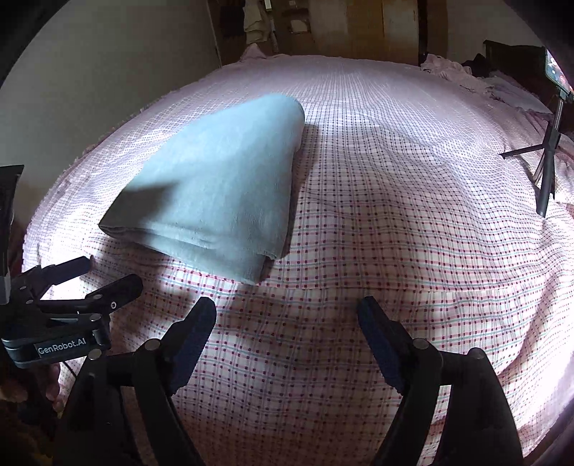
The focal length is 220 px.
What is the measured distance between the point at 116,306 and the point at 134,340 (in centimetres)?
3.2

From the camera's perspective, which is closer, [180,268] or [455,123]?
[180,268]

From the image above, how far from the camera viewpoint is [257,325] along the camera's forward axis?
13.3cm

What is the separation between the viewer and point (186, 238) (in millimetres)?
133

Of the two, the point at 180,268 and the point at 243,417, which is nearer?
the point at 243,417

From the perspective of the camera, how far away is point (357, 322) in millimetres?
127

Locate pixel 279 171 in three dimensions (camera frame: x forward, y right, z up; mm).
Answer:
(170, -7, 56)

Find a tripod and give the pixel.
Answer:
(547, 150)

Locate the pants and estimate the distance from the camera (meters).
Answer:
(222,186), 0.149 meters

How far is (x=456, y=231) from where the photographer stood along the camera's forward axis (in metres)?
0.143

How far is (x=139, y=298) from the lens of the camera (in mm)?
151

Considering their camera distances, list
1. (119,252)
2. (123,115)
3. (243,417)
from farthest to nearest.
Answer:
1. (123,115)
2. (119,252)
3. (243,417)

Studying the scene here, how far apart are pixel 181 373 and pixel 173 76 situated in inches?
99.41

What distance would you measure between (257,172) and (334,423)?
0.177 metres

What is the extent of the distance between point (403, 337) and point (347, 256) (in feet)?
0.263

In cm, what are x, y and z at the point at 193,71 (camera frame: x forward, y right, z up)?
(177.8, -107.7, 192.7)

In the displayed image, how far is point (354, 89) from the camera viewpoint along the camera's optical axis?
41.6 cm

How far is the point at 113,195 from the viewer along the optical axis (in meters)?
0.261

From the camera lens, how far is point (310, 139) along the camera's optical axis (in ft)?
0.788
